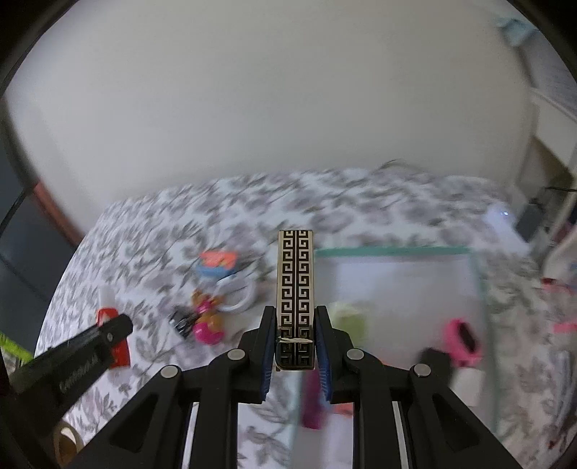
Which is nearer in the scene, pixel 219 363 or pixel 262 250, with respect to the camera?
pixel 219 363

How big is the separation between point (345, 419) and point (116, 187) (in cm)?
95.3

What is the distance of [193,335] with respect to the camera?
27.6 centimetres

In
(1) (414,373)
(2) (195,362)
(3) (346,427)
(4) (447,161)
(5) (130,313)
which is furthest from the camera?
(4) (447,161)

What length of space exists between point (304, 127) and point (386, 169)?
20.4 cm

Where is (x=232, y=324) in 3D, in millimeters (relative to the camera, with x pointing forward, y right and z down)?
(278, -81, 95)

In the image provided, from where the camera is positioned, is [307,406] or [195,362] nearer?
[307,406]

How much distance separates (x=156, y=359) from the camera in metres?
0.257

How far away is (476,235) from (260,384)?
397 mm

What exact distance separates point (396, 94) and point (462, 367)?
45.5 cm

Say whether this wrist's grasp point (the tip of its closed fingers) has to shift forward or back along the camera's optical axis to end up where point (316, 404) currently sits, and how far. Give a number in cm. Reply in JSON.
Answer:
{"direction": "forward", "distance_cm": 6.3}

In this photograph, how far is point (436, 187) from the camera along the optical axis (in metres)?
0.365

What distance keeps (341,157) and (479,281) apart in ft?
1.213

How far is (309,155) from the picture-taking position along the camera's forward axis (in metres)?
0.456

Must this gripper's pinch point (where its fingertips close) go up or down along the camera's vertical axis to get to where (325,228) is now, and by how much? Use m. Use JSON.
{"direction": "up", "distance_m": 0.077}

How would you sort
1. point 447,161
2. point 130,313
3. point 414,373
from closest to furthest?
point 414,373 → point 130,313 → point 447,161

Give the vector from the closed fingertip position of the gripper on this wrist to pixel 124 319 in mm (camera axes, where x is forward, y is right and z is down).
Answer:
(6, -137, 17)

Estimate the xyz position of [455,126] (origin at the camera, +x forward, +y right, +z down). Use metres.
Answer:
(0.319, 0.346, -0.271)

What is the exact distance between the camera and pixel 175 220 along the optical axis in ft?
1.484

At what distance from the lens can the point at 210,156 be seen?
499 mm

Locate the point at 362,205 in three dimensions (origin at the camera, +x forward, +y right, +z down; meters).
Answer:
(0.365, 0.121, -0.084)

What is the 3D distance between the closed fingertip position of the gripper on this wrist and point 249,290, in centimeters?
16.6

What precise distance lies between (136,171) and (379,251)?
73.6 centimetres

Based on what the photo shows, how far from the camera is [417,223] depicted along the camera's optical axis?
1.051 ft

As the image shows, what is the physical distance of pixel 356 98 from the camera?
34.1cm

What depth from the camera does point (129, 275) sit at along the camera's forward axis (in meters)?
0.375
